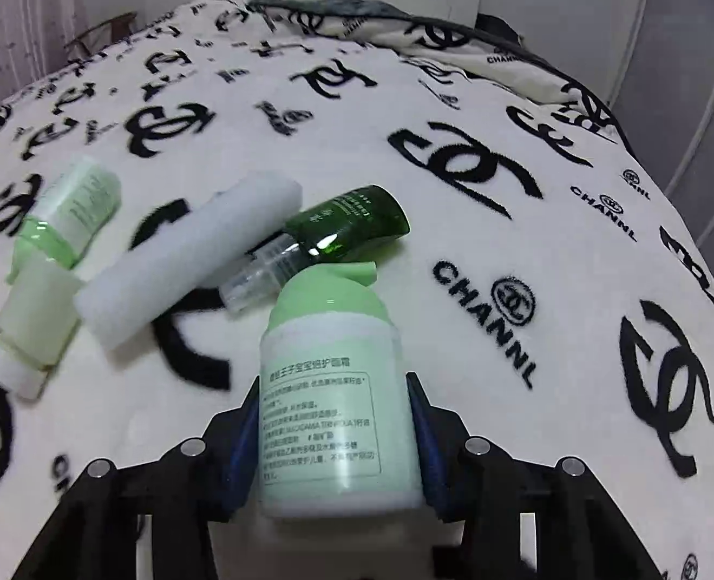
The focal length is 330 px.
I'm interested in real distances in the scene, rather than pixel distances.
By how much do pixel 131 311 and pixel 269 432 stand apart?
3.25 inches

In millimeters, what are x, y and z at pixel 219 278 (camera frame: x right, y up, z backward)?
(-63, 6, -145)

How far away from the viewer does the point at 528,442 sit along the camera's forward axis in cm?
10.8

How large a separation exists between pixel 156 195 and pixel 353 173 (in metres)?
0.127

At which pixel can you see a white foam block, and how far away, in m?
[188,258], 0.128 m

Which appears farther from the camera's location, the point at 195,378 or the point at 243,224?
the point at 243,224

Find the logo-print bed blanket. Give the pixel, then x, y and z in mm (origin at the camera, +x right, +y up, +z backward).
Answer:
(577, 263), at (136, 17, -171)

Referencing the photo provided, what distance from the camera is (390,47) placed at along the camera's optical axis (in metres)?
0.484

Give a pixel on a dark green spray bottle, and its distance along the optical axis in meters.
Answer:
(334,234), 0.136 meters

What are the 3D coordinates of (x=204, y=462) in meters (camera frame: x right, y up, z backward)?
(-0.037, -0.042, -0.067)

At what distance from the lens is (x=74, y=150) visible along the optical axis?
231mm

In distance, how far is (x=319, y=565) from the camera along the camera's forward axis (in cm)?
7.8

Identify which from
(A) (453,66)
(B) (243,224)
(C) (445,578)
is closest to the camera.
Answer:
(C) (445,578)

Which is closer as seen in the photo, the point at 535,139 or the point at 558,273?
the point at 558,273

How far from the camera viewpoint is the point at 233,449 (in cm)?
7.4

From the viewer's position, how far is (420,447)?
0.266 ft

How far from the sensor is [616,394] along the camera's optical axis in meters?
0.120

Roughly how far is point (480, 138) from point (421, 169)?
9.4cm

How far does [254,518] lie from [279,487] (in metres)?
0.034

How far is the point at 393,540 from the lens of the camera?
8.5 cm

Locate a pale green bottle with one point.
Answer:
(57,258)

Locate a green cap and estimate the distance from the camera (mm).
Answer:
(328, 296), 103 mm
